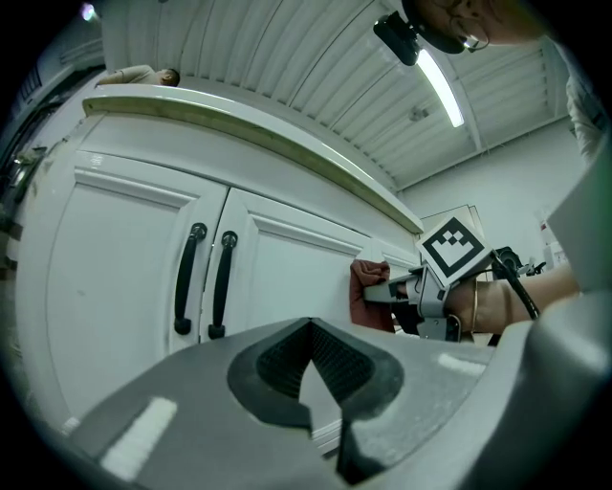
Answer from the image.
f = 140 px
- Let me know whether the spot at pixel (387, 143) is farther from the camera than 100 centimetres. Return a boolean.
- True
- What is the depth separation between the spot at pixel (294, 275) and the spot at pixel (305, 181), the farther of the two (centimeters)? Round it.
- Approximately 5 centimetres
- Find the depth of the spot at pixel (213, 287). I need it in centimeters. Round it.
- Approximately 14 centimetres
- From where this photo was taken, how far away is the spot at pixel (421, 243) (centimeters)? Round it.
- Approximately 15 centimetres
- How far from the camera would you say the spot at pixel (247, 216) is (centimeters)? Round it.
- Approximately 18 centimetres
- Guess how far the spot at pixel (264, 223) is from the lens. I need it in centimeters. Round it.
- Approximately 19 centimetres
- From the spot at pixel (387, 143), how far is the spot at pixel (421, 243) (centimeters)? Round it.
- Approximately 282 centimetres
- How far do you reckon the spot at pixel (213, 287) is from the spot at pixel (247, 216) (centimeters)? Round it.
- Approximately 10 centimetres
